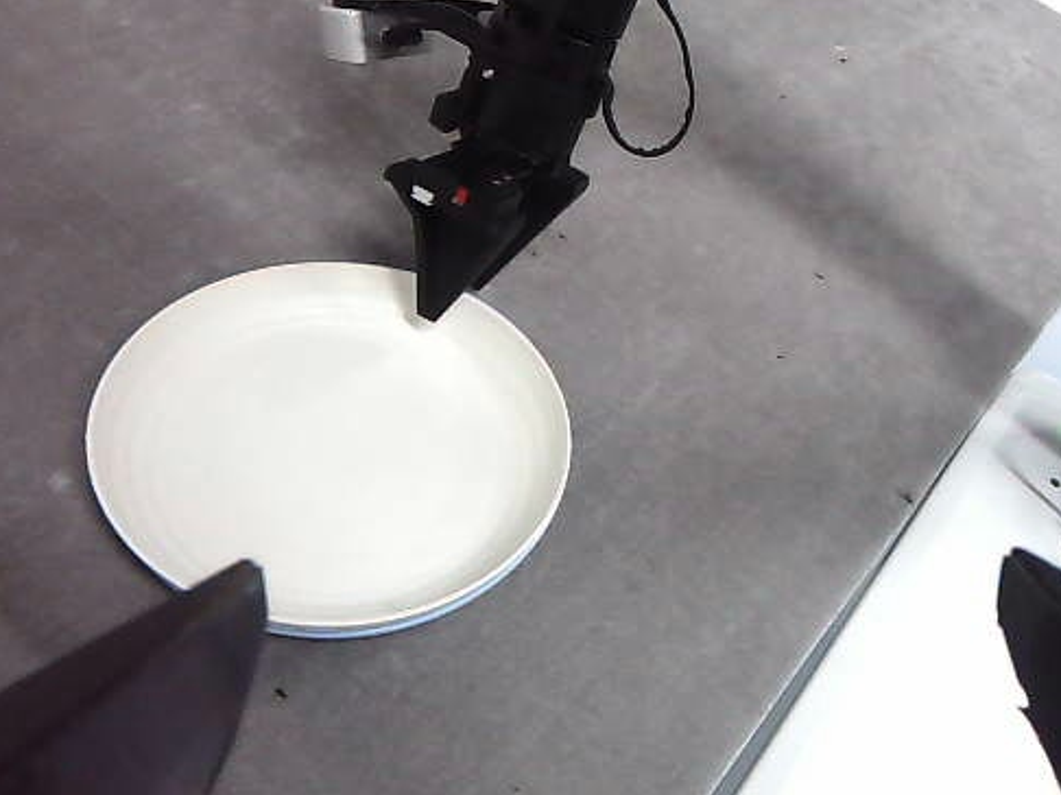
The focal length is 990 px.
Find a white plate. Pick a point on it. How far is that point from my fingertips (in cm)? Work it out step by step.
Where the fingertips would meet: at (644, 582), depth ≈ 12.3 cm
White plate: at (322, 435), depth ≈ 46.9 cm
Ahead = object depth − fingertip depth = 46.9 − 12.3 = 34.6 cm
Right of the fingertips ≈ -15.0 cm
Down from the fingertips ≈ 1.4 cm
Straight-line distance = √(ahead² + right² + down²) = √(34.6² + (-15.0)² + 1.4²) = 37.7 cm
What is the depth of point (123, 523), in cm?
41.4
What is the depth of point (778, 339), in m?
0.587
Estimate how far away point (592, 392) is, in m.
0.527
